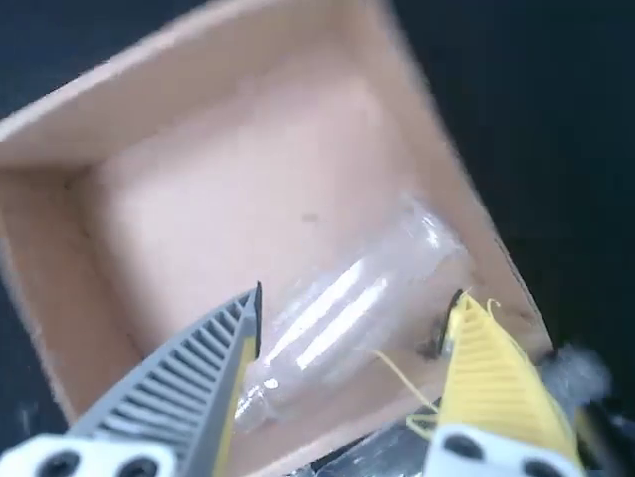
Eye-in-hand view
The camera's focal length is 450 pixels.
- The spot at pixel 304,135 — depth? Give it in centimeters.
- 22.2 centimeters or so.
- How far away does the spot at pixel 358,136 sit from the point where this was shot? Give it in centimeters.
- I'd say 22.0 centimeters.
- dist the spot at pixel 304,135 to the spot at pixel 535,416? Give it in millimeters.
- The distance is about 167 millimeters.
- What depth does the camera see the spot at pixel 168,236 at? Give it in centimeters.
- 23.1 centimeters or so.
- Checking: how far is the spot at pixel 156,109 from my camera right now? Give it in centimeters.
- It's about 21.6 centimeters away.
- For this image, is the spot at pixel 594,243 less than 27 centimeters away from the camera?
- yes
